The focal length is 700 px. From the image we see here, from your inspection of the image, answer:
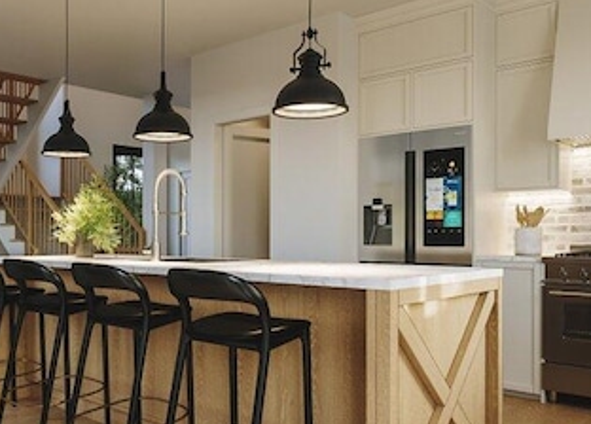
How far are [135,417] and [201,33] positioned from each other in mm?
3729

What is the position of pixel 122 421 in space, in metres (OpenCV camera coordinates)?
(-0.95, 1.14, 3.80)

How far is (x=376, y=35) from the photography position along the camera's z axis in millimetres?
5386

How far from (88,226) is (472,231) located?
2.56 metres

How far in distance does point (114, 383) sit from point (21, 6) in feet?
9.38

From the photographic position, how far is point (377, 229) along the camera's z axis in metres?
5.29

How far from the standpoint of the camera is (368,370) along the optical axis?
2.40 metres

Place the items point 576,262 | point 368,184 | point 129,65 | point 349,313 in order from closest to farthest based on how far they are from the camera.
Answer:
point 349,313 < point 576,262 < point 368,184 < point 129,65

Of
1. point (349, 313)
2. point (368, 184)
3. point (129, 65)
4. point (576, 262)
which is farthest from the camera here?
point (129, 65)

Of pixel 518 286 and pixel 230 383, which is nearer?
pixel 230 383

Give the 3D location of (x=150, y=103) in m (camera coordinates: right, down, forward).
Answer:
(-1.80, -1.35, 8.48)

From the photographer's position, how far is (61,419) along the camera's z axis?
394cm

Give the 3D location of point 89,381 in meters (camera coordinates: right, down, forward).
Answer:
(-1.19, 0.98, 4.00)

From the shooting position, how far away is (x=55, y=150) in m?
4.63

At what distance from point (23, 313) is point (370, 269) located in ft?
6.15

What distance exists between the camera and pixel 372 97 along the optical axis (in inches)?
212

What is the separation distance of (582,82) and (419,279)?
272cm

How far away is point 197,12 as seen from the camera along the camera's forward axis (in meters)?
5.15

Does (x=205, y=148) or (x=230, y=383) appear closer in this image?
(x=230, y=383)

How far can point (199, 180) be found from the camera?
20.8 feet

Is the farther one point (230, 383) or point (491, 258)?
point (491, 258)

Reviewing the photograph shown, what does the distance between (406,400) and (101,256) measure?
249 cm

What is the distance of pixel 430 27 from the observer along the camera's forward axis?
5.10 meters
